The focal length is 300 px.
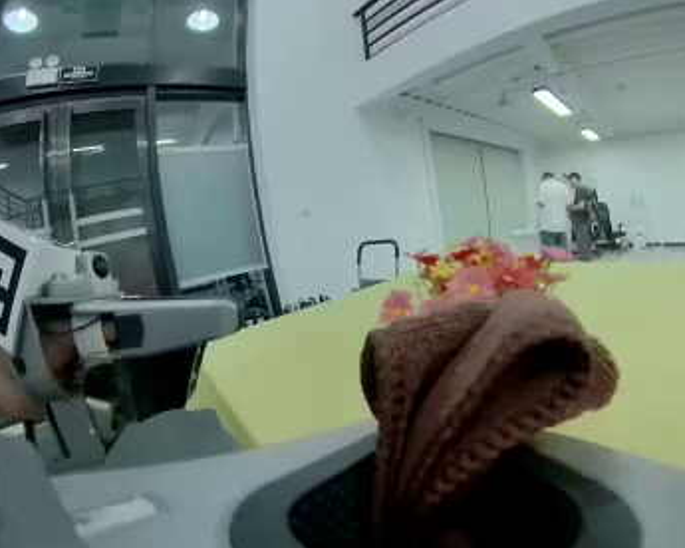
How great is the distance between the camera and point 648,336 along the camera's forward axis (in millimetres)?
297

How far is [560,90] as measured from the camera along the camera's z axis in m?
2.939

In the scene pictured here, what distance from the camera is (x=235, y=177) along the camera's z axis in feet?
9.863

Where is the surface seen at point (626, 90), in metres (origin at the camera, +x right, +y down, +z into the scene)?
(3.697, -2.675, 2.486)

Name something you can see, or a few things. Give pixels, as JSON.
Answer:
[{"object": "brown knitted cloth", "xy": [471, 378]}]

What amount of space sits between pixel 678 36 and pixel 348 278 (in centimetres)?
432.2

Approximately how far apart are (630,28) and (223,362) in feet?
12.043

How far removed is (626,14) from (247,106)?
3.647 metres

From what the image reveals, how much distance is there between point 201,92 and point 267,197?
4.128 ft

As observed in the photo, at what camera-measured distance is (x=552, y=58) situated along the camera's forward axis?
80.65 inches

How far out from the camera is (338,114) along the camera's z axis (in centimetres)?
317.1

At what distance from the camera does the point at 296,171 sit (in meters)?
3.002

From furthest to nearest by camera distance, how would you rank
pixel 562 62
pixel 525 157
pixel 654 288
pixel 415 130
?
pixel 525 157, pixel 415 130, pixel 562 62, pixel 654 288

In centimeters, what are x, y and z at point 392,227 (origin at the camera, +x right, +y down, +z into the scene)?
(59.5, -58.0, 366.2)

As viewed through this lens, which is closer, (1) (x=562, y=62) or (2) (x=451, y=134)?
(1) (x=562, y=62)

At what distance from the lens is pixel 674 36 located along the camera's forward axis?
1187 mm

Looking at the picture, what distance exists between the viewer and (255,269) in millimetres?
3182
